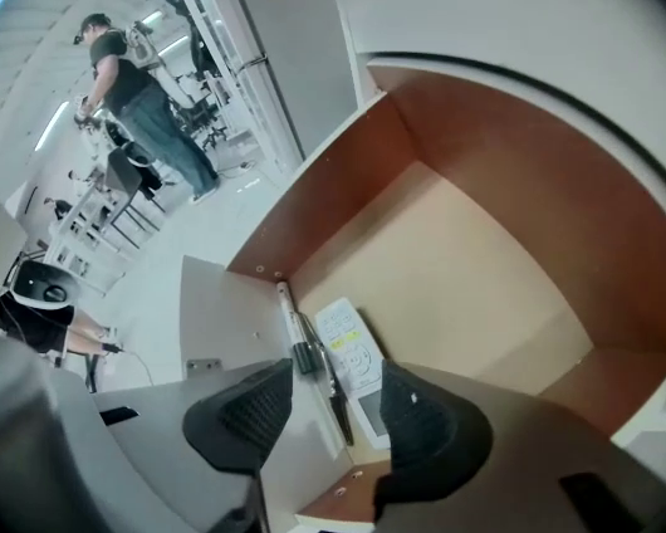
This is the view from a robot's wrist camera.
Question: Tell me the distance between the camera and the drawer at pixel (478, 264).
Answer: 5.6 in.

Question: Would point (392, 278) be more than 3 in from the camera in this shot?
Answer: Yes.

Question: Say the depth of point (363, 277).
Answer: 8.2 in.

Question: Let me know the depth of point (204, 233).
Answer: 45.6 in.

Question: how much further back is point (233, 115) compared to point (182, 306)
Answer: 52.0 in.

Question: Is point (419, 361) less than 3 in away from where the picture was taken?
Answer: No.

Question: How far is the drawer at pixel (478, 264) located from point (233, 115)?
Answer: 90.4 in.

